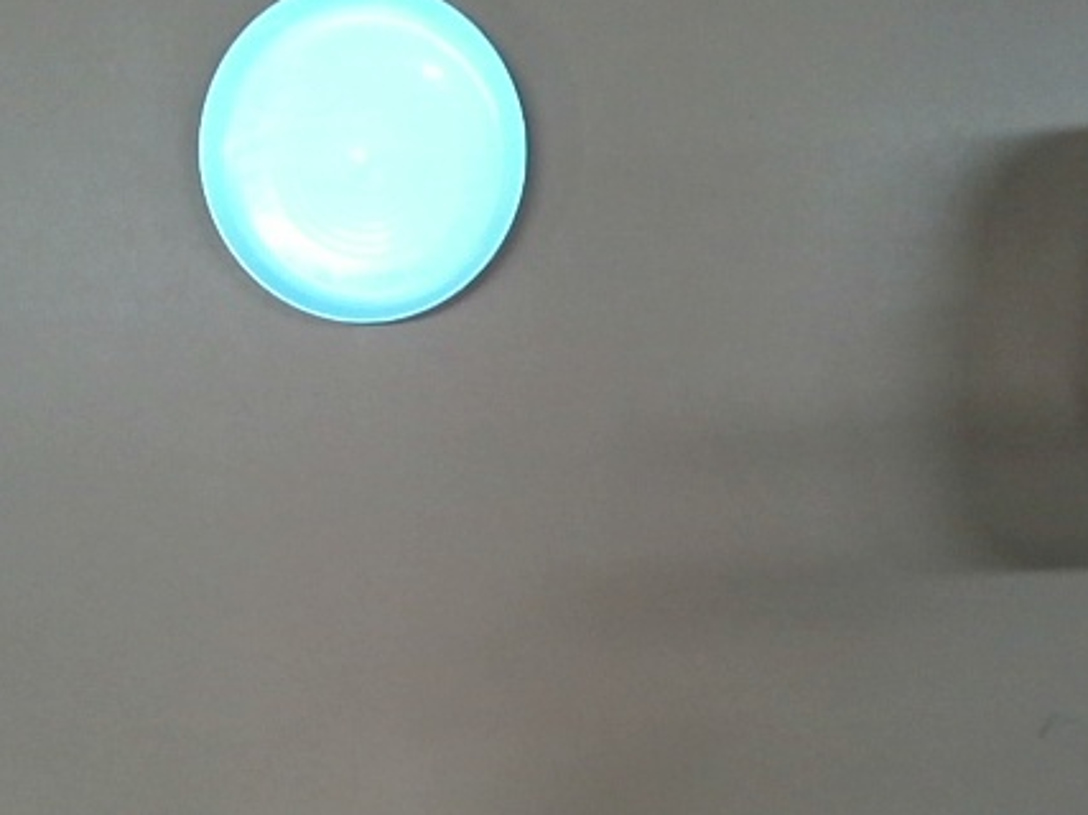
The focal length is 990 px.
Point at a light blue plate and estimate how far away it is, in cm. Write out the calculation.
Location: (365, 120)
Opposite edges: (200, 151), (526, 151)
Size in the image = 526 - 200 = 326 px
Real size ≈ 18.4 cm
Distance = focal length · real size / size in the image = 990 · 18.4 / 326 = 55.9 cm
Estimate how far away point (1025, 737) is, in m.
0.625
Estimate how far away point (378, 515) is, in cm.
61.2
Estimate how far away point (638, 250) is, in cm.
57.3
